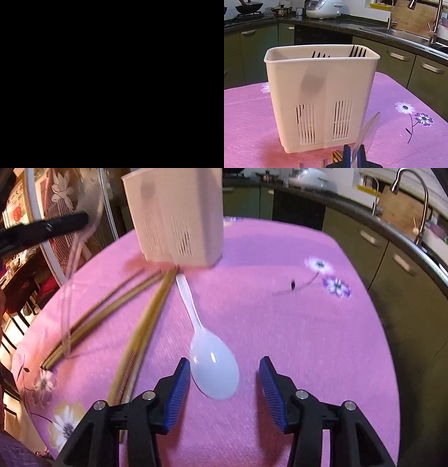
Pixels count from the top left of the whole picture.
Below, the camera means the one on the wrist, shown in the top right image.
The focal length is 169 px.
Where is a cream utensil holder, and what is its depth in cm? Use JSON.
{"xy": [322, 96], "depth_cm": 21.3}
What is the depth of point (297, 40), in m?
1.290
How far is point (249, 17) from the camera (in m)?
1.250
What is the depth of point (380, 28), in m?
1.176
